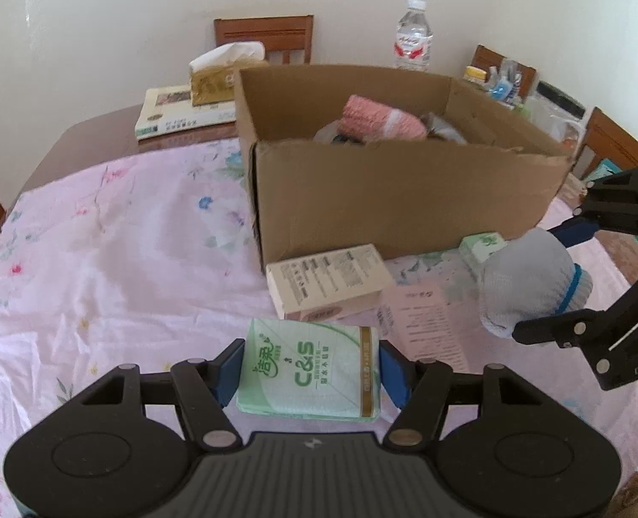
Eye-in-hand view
In camera coordinates, the spot at pixel (155, 270) has a depth of 8.8 inches.
The spot at pixel (100, 363) appears at a camera distance of 6.5 inches.
Between the spot at pixel (116, 270) and the spot at pixel (223, 85), the lens is nearest to the spot at pixel (116, 270).
Measured from the camera, the spot at pixel (133, 243) is 9.5 inches away.
Looking at the spot at pixel (368, 359) and the spot at pixel (134, 354), what sits nearer the lens is the spot at pixel (368, 359).
